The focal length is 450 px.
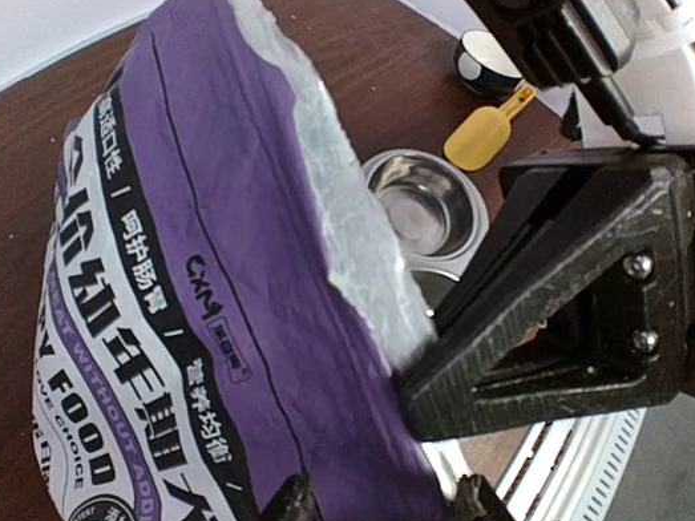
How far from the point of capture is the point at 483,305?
92 millimetres

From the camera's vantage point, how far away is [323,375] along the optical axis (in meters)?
0.103

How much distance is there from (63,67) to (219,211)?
53.3 centimetres

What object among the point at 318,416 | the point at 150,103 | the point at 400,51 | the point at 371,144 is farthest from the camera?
the point at 400,51

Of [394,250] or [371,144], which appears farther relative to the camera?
[371,144]

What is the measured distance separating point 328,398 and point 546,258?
0.192ft

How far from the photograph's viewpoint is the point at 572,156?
0.398 feet

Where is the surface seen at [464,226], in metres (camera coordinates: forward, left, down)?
(0.433, -0.116, -0.034)

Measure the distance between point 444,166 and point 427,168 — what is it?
0.019m

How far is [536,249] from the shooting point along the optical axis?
92mm

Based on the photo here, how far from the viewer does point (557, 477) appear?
362 mm

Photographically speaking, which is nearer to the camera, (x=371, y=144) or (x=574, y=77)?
(x=574, y=77)

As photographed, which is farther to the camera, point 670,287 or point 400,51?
point 400,51

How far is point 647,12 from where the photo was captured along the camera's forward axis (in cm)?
8.1

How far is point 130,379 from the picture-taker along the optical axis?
144 millimetres

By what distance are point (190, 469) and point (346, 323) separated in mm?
84

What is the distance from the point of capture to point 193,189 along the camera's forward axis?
12.5cm

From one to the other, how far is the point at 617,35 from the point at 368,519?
126 millimetres

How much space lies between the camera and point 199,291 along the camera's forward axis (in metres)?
0.124

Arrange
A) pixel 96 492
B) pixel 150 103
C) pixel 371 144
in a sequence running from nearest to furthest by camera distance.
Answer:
pixel 150 103 < pixel 96 492 < pixel 371 144

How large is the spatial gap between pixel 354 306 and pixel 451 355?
0.023 meters

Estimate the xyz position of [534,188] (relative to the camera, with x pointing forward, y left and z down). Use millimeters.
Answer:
(112, -50, -20)

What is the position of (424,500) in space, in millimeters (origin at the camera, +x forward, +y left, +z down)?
(88, -16, 53)
